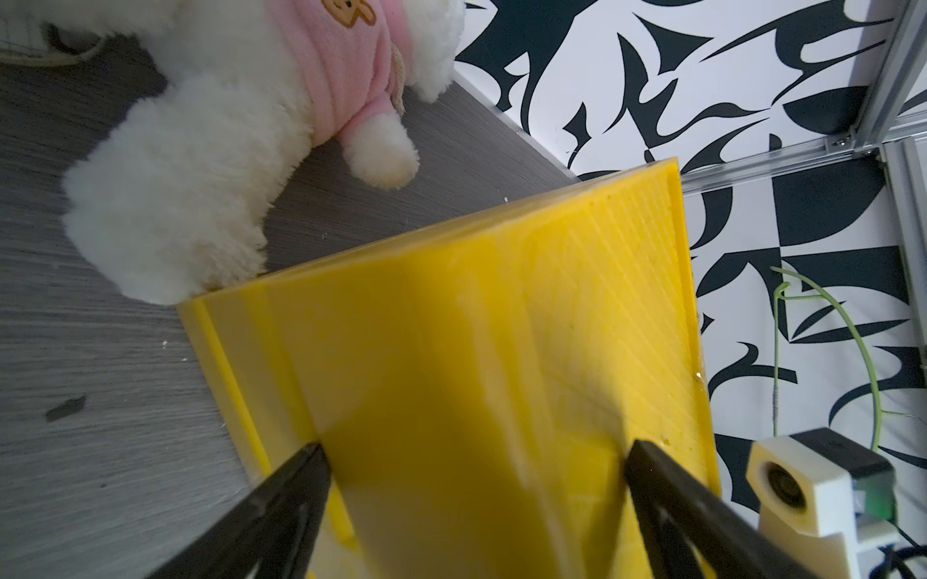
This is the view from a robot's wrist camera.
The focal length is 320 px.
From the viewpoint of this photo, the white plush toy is 6.1 in away.
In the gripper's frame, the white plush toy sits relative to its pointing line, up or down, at 3.9 in up.
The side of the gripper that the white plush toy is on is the left.
